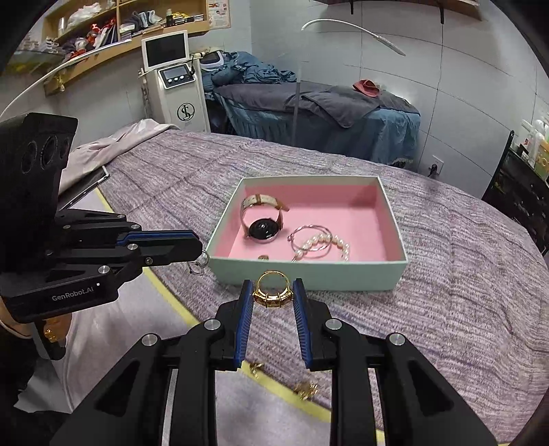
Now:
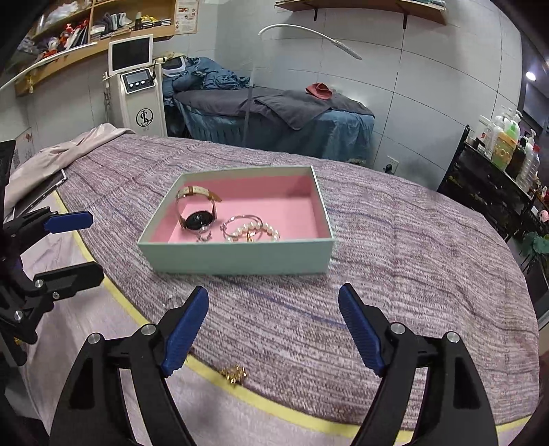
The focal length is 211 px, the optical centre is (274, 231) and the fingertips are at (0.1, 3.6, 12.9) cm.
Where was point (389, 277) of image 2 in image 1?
[447, 296]
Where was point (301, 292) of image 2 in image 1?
[370, 309]
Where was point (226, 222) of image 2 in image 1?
[294, 232]
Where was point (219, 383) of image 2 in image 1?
[289, 398]
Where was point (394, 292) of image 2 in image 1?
[450, 311]
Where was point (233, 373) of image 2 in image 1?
[304, 391]
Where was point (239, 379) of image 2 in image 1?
[310, 396]
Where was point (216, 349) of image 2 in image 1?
[287, 366]
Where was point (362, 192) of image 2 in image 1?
[422, 204]
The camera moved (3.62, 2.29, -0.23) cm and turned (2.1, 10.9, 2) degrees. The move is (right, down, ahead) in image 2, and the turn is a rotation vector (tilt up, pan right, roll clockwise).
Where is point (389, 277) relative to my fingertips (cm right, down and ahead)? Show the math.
In image 1: (447, 296)
Lens distortion: too large to triangulate
Estimated depth ≈ 20.2 cm
Right of the camera ≈ 12.6 cm
Down from the camera ≈ 5.1 cm
From the fingertips = (right, down, depth) - fingertips = (12.6, 5.1, 20.2) - (0.1, 3.6, 12.9) = (12.5, 1.5, 7.3) cm
Would the fingertips close on that exact spot? no
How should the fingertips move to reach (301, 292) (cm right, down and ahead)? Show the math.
In image 1: (370, 309)
Lens distortion: too large to triangulate
Estimated depth ≈ 20.0 cm
Right of the camera ≈ 2.7 cm
Down from the camera ≈ 6.0 cm
From the fingertips = (right, down, depth) - fingertips = (2.7, 6.0, 20.0) - (0.1, 3.6, 12.9) = (2.6, 2.4, 7.1) cm
Would the fingertips close on that exact spot? no
